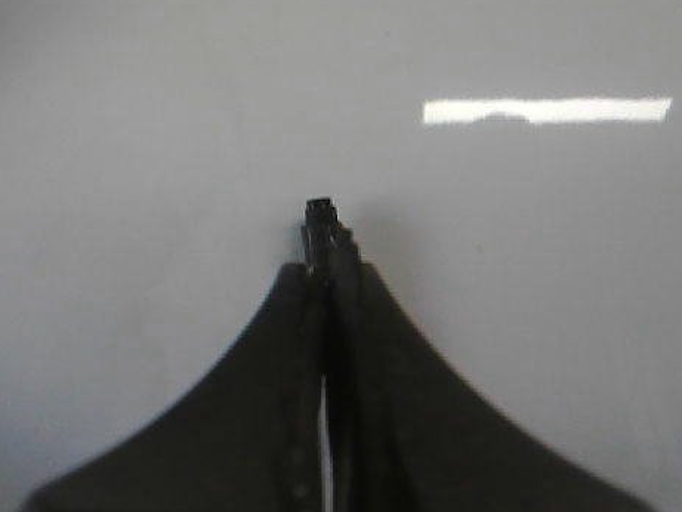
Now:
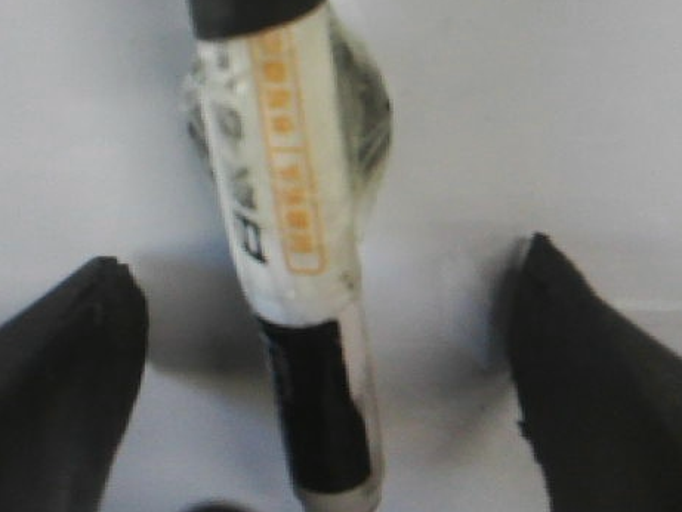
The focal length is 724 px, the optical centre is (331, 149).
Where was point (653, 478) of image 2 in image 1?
on the gripper
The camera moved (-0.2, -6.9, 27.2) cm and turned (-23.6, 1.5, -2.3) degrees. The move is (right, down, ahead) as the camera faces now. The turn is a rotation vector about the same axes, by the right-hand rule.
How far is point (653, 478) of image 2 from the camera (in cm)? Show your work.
Match in image 1: it moves with the camera, so can't triangulate
Estimated depth ≈ 7.1 cm
